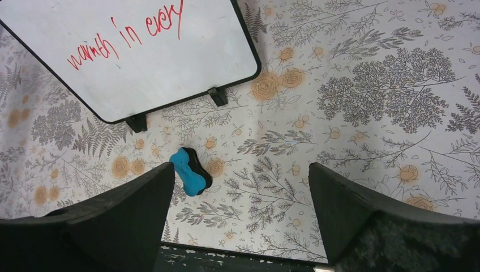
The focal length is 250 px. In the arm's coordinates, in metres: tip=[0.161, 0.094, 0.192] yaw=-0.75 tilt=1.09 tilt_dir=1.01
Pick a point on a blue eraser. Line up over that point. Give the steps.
Blue eraser: pixel (195, 178)
Where the gripper would land: (293, 175)
Gap right in the picture ≈ -0.134 m
Gap up in the picture ≈ -0.003 m
Picture right, in the arm's axes = (cos(yaw), sin(yaw)) = (cos(-0.75), sin(-0.75)) = (0.732, -0.682)
Picture up, in the arm's axes = (-sin(yaw), cos(yaw)) = (0.682, 0.732)
Move = gap right × picture right + gap up × picture up = -0.134 × (0.732, -0.682) + (-0.003) × (0.682, 0.732) = (-0.100, 0.089) m
Target = tip + move = (0.161, 0.094) + (-0.100, 0.089) = (0.061, 0.183) m
Distance to move = √((-0.100)² + 0.089²) = 0.134 m
Already lined up (within 0.02 m)? 0.134 ≥ 0.02, so no
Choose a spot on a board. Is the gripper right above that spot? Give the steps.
Board: pixel (138, 54)
Where the gripper would land: (293, 175)
Gap right in the picture ≈ -0.184 m
Gap up in the picture ≈ 0.161 m
Picture right, in the arm's axes = (cos(yaw), sin(yaw)) = (cos(-0.75), sin(-0.75)) = (0.732, -0.682)
Picture up, in the arm's axes = (-sin(yaw), cos(yaw)) = (0.682, 0.732)
Move = gap right × picture right + gap up × picture up = -0.184 × (0.732, -0.682) + 0.161 × (0.682, 0.732) = (-0.025, 0.243) m
Target = tip + move = (0.161, 0.094) + (-0.025, 0.243) = (0.136, 0.337) m
Distance to move = √((-0.025)² + 0.243²) = 0.244 m
Lined up (within 0.02 m)? 0.244 ≥ 0.02, so no
